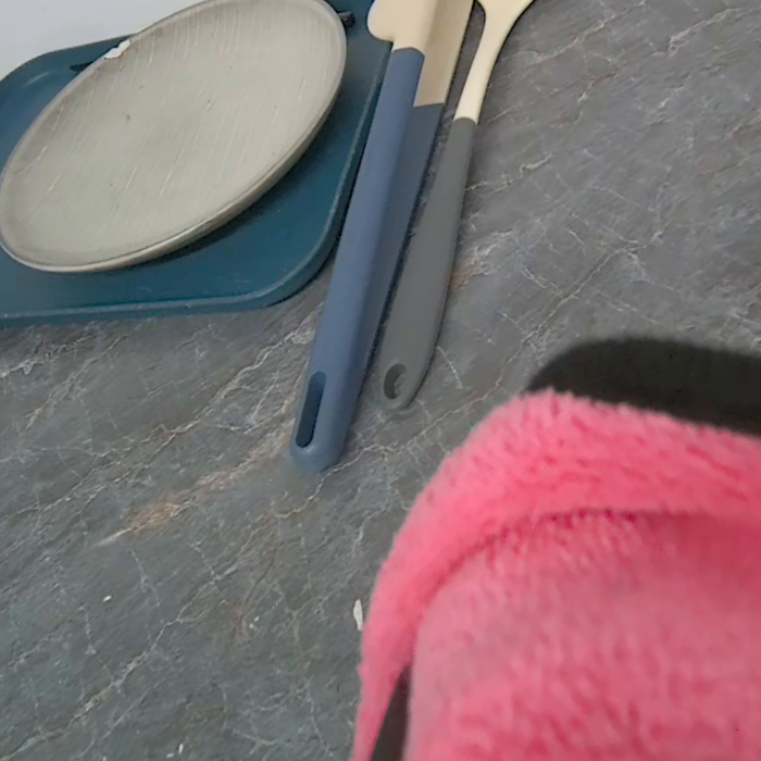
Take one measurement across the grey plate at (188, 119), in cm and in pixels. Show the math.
Actual size ≈ 20.0 cm
Edge pixels: (3, 246), (341, 21)
Apparent size = √((341 − 3)² + (246 − 21)²) = 406 px
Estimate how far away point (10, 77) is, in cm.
50.2
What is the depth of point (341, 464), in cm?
26.1
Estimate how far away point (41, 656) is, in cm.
25.1
